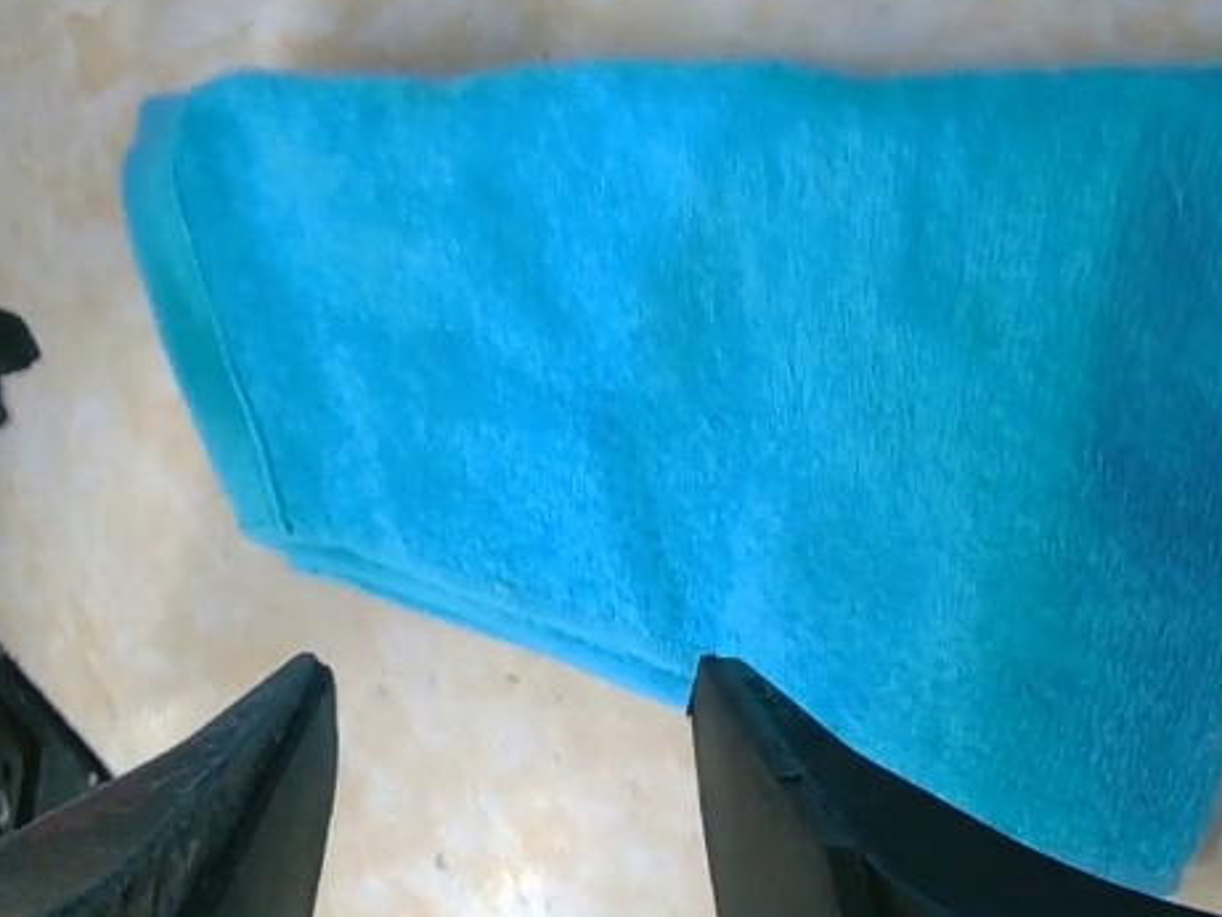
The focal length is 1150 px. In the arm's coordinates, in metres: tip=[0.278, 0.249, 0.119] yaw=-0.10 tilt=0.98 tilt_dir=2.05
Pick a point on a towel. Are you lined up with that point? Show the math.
Towel: pixel (796, 369)
Where the gripper would land if lowered vertically: (803, 598)
Error right in the picture ≈ 0.000 m
Error up in the picture ≈ 0.041 m
Picture right, in the arm's axes = (cos(yaw), sin(yaw)) = (cos(-0.10), sin(-0.10)) = (0.995, -0.100)
Picture up, in the arm's axes = (-sin(yaw), cos(yaw)) = (0.100, 0.995)
Move = error right × picture right + error up × picture up = 0.000 × (0.995, -0.100) + 0.041 × (0.100, 0.995) = (0.004, 0.041) m
Target = tip + move = (0.278, 0.249) + (0.004, 0.041) = (0.282, 0.290) m
Distance to move = √(0.004² + 0.041²) = 0.041 m
Lined up (within 0.02 m)? 0.041 ≥ 0.02, so no
